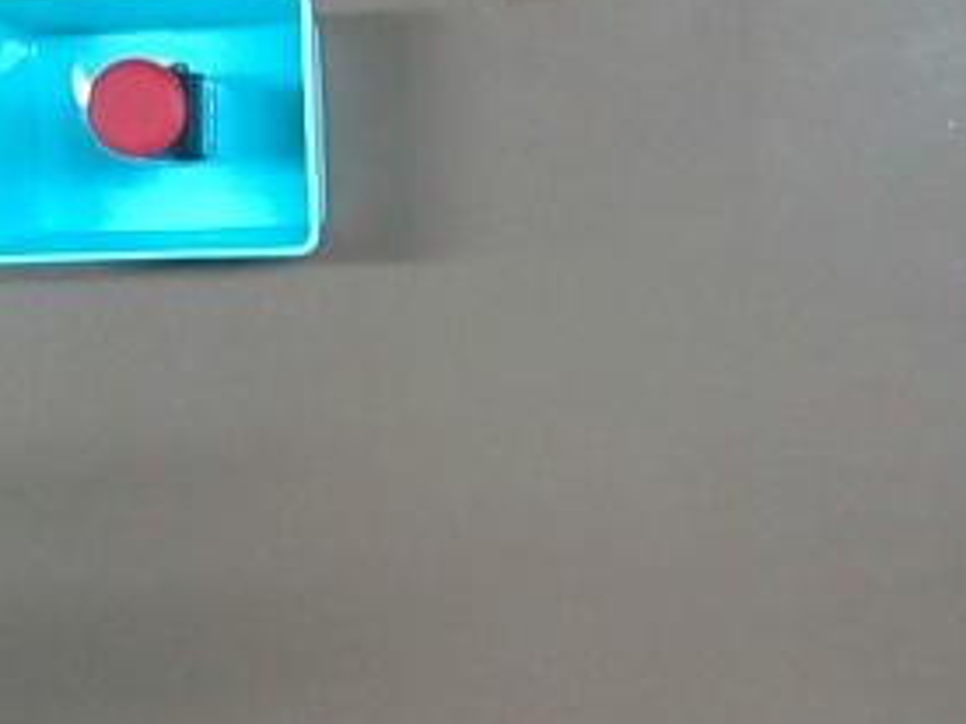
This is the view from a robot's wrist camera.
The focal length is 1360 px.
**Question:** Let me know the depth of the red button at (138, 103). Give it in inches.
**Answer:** roughly 20.7 in

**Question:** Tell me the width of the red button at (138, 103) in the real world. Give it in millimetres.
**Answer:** roughly 37 mm

